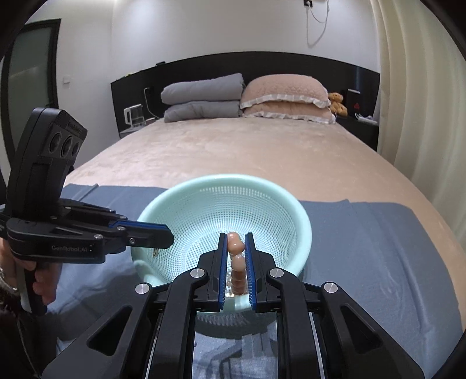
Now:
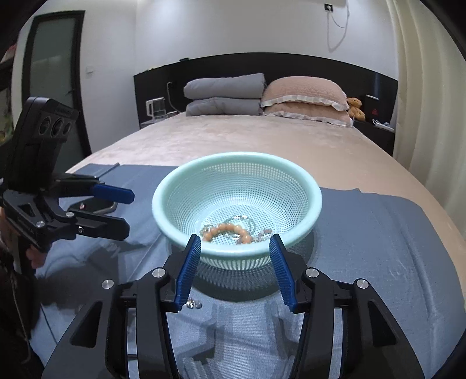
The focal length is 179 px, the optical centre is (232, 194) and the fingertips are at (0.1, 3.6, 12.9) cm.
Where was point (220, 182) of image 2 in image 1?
[201, 208]
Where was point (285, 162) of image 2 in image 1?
[270, 185]
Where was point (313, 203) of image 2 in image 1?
[303, 234]
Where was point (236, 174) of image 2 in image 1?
[219, 196]
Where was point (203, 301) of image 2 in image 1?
[197, 339]
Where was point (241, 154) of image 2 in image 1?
[225, 176]
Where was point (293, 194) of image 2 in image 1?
[280, 220]
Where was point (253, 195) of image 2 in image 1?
[237, 219]
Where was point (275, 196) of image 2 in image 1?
[260, 221]
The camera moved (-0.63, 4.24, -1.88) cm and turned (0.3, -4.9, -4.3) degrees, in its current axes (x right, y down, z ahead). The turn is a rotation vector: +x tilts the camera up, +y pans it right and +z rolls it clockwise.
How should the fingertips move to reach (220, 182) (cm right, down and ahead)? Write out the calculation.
Match in image 1: (201, 208)
Lens distortion: small
Corrected for the turn = (201, 208) rotated by (-0.3, 4.9, 4.3) degrees = (216, 207)
Shift in y = 207 - 182 = 25 px
Pixels from centre = 207 - 194 = 13 px
Depth = (focal length * move down - pixels from centre * move ahead) / shift = (179 * 4.24 - 13 * (-1.88)) / 25 = (758.96 - (-24.44)) / 25 = 783.4 / 25 = 31.3 cm
Right of the camera = (x - centre x) * depth / focal length = (220 - 232) * 31.3 / 179 = -2.1 cm
Down from the camera = (y - centre y) * depth / focal length = (182 - 194) * 31.3 / 179 = -2.1 cm
From the fingertips = (right, down, depth) - fingertips = (-2.1, -2.1, 31.3) - (0.1, 3.6, 12.9) = (-2.2, -5.7, 18.4) cm
If I closed now, would that point be between the fingertips? no
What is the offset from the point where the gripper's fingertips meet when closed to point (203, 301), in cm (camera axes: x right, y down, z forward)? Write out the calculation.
Match in image 1: (197, 339)
Lens distortion: too large to triangulate
Depth by eye ~ 16.8 cm
Right of the camera ~ -3.1 cm
Down from the camera ~ 11.6 cm
From the fingertips = (right, down, depth) - fingertips = (-3.1, 11.6, 16.8) - (0.1, 3.6, 12.9) = (-3.2, 8.0, 3.9) cm
If I closed now, would that point be between the fingertips? no
